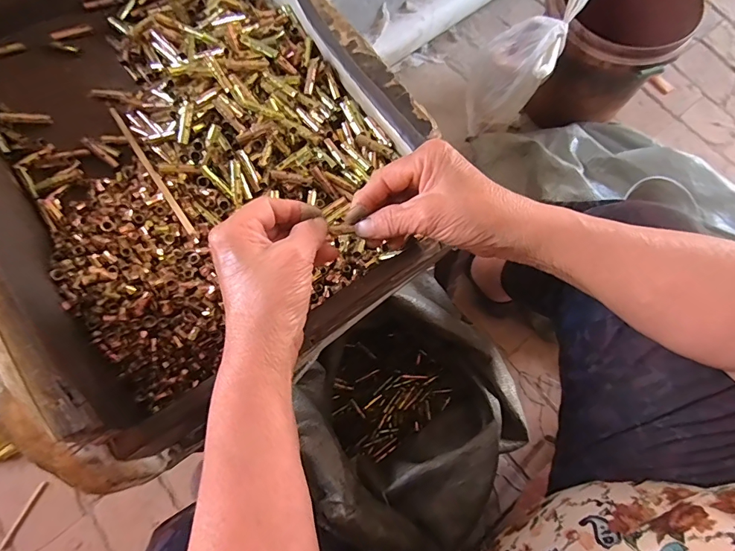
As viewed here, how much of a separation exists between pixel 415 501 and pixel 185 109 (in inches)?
19.04

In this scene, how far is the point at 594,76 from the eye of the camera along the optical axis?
72.1cm

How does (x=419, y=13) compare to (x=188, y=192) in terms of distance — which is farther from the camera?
(x=419, y=13)

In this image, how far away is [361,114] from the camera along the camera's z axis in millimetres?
436

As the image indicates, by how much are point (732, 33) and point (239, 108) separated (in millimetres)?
1255

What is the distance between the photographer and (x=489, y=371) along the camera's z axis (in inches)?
20.31

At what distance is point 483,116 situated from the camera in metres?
0.837

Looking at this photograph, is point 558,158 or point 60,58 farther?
point 558,158

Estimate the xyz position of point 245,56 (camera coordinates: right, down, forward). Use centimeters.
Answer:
(-11.9, -21.6, 42.4)

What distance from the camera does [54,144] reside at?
1.416 ft

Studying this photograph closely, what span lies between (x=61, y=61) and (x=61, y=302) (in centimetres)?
29.1

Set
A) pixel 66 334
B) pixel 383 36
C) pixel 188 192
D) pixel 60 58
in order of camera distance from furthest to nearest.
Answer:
pixel 383 36 > pixel 60 58 > pixel 188 192 > pixel 66 334

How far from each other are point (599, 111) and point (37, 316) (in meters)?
0.918

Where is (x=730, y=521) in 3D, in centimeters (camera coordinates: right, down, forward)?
(20.6, 14.0, 22.1)

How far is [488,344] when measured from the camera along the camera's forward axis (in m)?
0.541

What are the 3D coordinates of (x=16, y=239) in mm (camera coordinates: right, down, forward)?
(-264, -27, 334)

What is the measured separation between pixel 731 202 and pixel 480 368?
57.8cm

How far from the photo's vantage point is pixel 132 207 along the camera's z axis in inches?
14.83

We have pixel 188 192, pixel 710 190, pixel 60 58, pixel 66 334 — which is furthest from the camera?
pixel 710 190

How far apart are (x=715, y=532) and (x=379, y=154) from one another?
0.381m

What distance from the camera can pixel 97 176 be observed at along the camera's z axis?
428 millimetres

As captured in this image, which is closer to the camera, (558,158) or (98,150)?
(98,150)

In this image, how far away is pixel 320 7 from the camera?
1.676 ft
